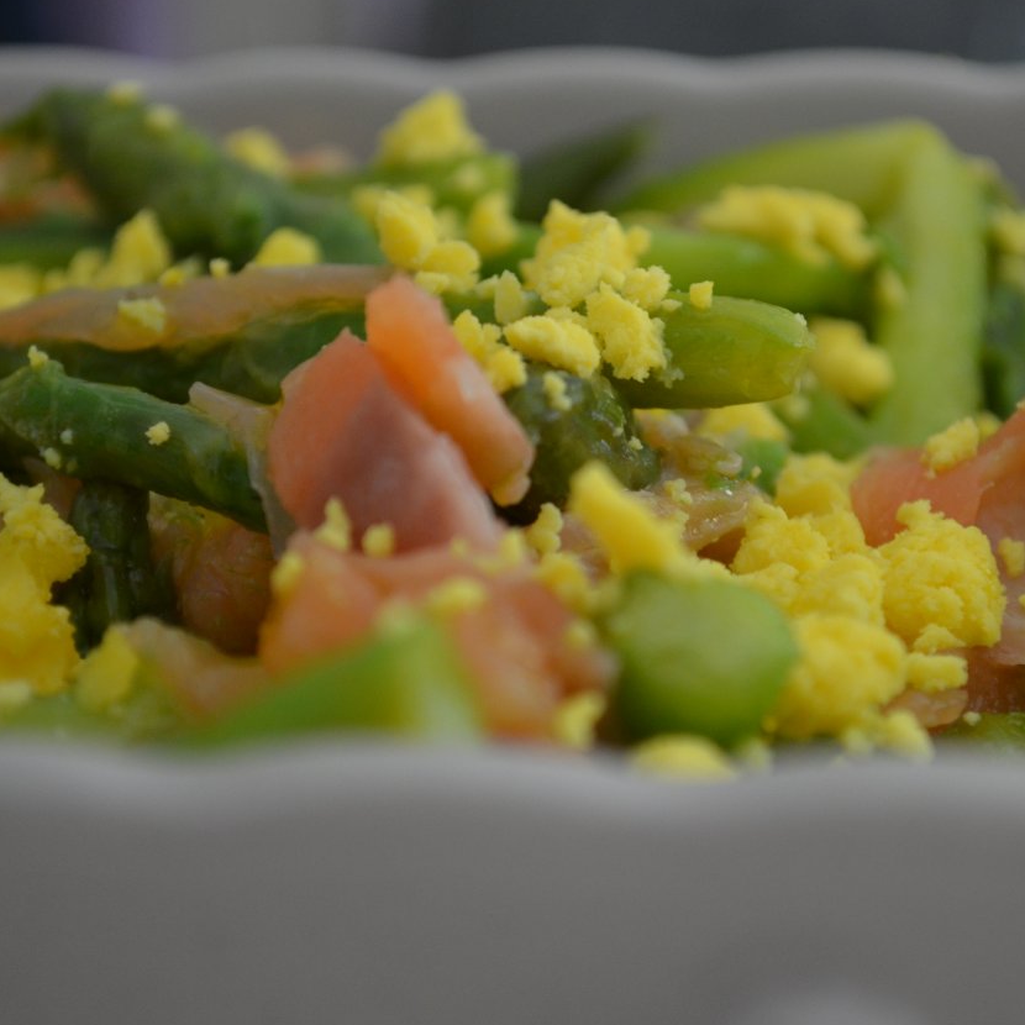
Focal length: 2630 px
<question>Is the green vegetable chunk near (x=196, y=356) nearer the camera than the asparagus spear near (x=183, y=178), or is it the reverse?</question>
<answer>The green vegetable chunk</answer>
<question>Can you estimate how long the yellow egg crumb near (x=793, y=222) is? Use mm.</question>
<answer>22 millimeters</answer>
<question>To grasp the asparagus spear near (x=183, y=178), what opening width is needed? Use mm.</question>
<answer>13 millimeters</answer>
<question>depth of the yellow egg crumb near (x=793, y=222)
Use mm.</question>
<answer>312 millimeters</answer>
